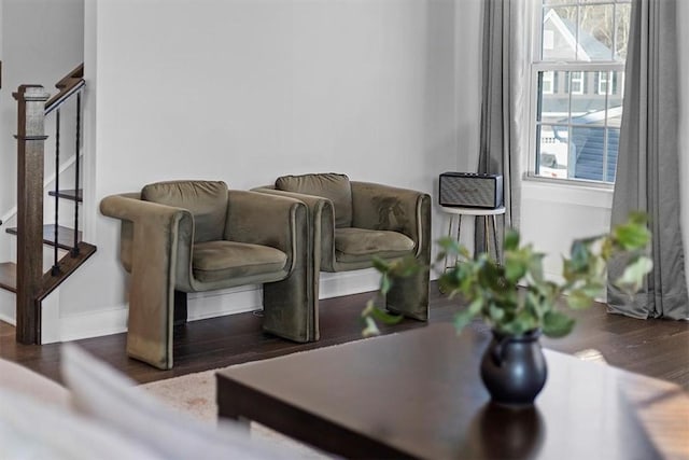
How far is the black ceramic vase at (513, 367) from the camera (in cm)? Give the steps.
Endpoints: (526, 332), (526, 404)
Physical span ~ 18.2 cm
Span in the image = 404 - 332 = 72 px
Focal length ~ 1030 px
Distance = focal length * physical span / span in the image = 1030 * 18.2 / 72 = 260.4 cm
